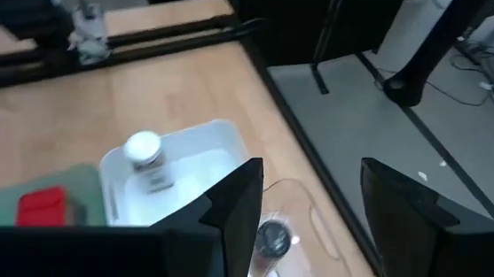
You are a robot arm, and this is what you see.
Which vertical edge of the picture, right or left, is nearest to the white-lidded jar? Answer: Left
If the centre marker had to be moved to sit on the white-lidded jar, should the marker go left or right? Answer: Left
